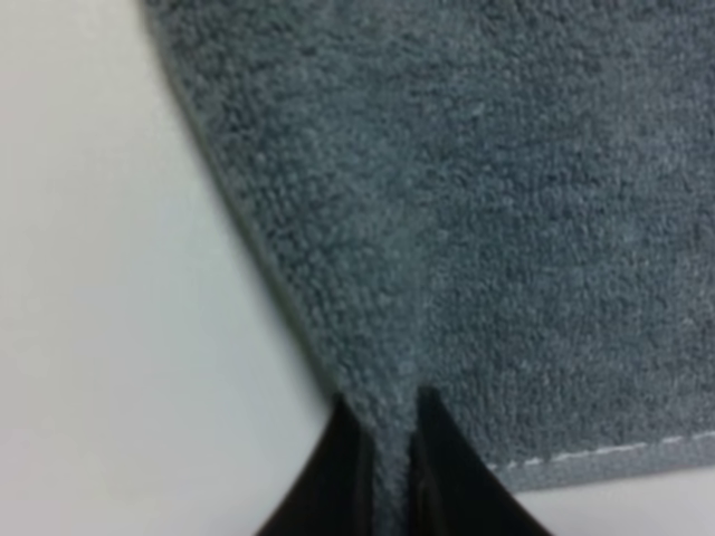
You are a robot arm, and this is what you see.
how far away is the spot at pixel (x=19, y=362) from the camera in this shot
Use mm.
Answer:
115 mm.
how far away is the spot at pixel (x=114, y=304) from the camera in this shot
Use mm.
Answer:
115 mm.
how far away is the spot at pixel (x=247, y=447) from the camera in this shot
Use mm.
Answer:
121 mm.
how far away is the spot at pixel (x=148, y=94) from the camera in this shot
Use mm.
Answer:
112 mm.
how far away is the spot at pixel (x=634, y=192) from the camera in this shot
Use mm.
Answer:
118 mm.
how far away is the spot at pixel (x=24, y=451) from the camera in this shot
Use mm.
Answer:
116 mm.
From the spot at pixel (x=246, y=140), how far is the spot at pixel (x=24, y=451)? Use mm.
Answer:
65 mm.
The spot at pixel (x=246, y=140) — depth? Use mm.
Answer:
113 mm.
